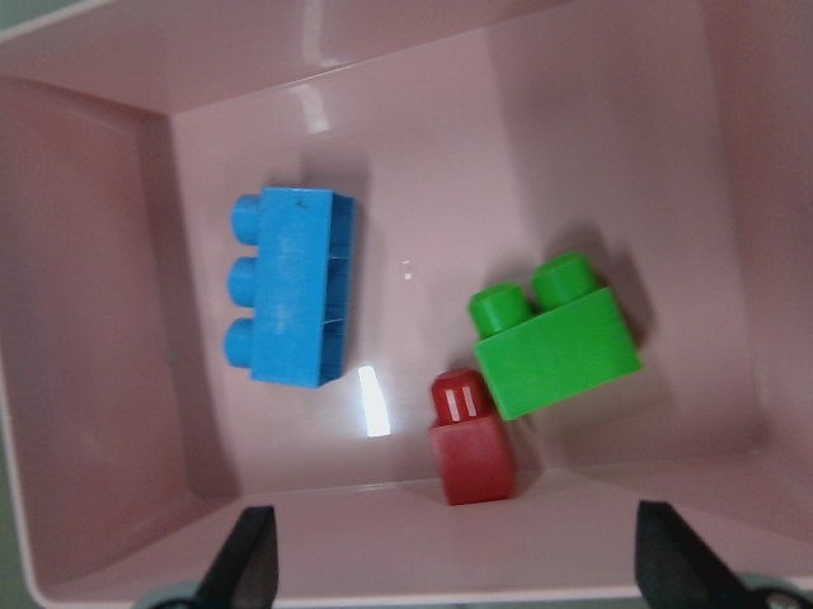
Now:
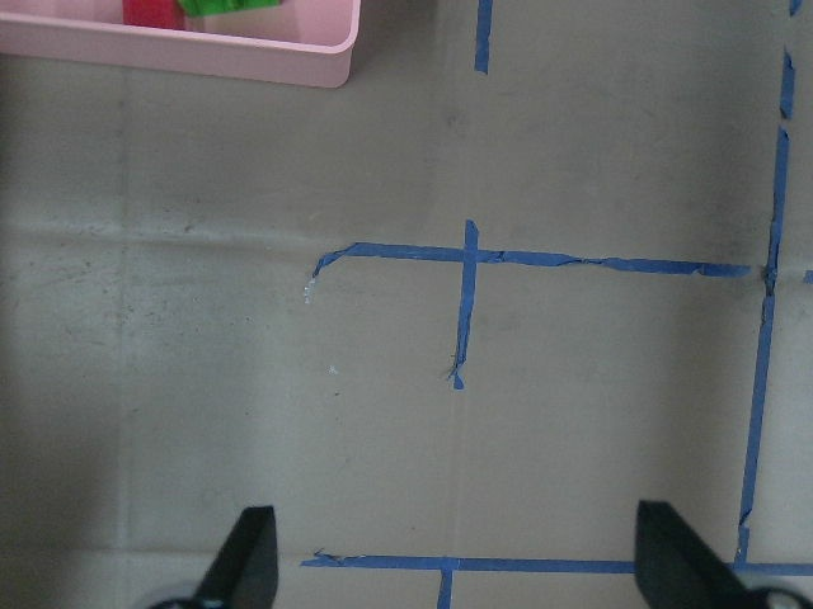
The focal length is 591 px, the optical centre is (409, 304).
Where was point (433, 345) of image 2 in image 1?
out of view
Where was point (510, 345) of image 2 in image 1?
out of view
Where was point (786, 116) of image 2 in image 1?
out of view
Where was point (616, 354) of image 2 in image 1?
out of view
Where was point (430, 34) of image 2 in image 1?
out of view
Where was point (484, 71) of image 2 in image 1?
out of view
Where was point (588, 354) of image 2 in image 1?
out of view
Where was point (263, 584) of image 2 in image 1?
on the gripper
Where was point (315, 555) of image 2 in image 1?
out of view
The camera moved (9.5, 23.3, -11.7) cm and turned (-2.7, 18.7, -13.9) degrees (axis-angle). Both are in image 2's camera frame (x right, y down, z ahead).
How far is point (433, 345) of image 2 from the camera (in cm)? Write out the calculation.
Match in image 1: out of view, so can't triangulate
Estimated depth ≈ 44.9 cm
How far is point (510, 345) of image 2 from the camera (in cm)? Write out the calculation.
Match in image 1: out of view, so can't triangulate
Estimated depth ≈ 45.2 cm
